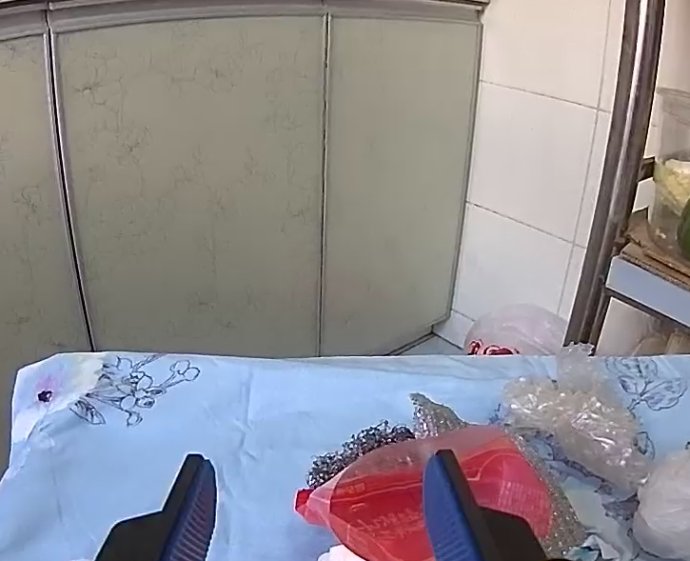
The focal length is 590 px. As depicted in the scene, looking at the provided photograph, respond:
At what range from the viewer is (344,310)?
103.6 centimetres

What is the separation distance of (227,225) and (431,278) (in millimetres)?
524

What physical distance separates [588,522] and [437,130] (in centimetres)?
85.0

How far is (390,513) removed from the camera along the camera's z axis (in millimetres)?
163

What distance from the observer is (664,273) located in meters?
0.50

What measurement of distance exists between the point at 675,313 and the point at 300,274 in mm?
579

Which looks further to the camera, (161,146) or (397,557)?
(161,146)

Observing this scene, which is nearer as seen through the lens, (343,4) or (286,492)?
(286,492)

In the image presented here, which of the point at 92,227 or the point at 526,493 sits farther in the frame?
the point at 92,227

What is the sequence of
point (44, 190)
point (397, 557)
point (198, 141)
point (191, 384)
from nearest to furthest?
point (397, 557), point (191, 384), point (44, 190), point (198, 141)

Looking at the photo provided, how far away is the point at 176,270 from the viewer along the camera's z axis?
2.515 ft

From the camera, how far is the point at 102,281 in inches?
27.31

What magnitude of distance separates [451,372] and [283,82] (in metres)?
0.54

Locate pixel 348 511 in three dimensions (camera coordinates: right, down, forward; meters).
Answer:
(0.001, 0.067, 0.161)

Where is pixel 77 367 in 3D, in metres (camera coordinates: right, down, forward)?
(-0.176, 0.055, 0.356)

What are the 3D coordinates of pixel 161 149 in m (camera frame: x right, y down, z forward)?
(-0.223, -0.164, 0.686)

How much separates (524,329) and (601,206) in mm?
486

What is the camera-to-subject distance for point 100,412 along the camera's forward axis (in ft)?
1.08

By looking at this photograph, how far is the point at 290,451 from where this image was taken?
0.32 m

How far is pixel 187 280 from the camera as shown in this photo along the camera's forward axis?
78.3cm

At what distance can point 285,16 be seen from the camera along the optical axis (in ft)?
2.40

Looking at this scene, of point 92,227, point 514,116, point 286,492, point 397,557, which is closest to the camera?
point 397,557

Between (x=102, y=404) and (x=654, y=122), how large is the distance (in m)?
0.56
